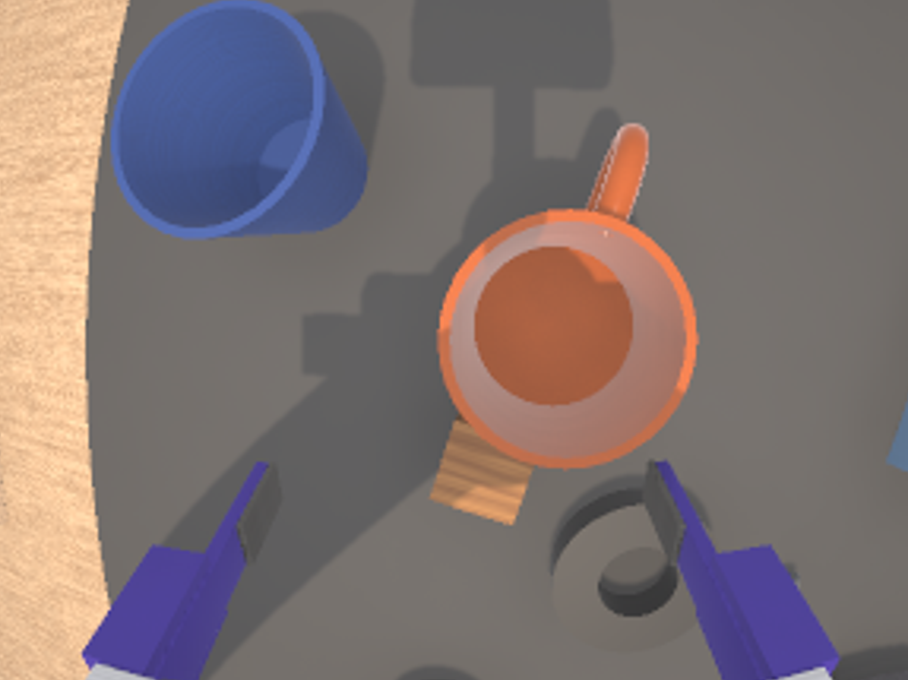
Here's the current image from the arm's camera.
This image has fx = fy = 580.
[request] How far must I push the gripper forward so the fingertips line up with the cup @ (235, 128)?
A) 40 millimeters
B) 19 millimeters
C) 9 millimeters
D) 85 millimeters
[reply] D
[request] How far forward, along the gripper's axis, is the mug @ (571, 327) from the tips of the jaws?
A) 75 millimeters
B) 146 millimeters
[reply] A
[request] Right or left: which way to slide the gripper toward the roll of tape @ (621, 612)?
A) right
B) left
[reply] A
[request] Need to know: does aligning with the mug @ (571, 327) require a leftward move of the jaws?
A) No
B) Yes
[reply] A
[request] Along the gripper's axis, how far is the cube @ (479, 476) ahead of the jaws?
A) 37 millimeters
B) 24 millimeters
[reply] A
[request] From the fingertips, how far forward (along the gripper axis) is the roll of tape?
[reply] 27 millimeters.
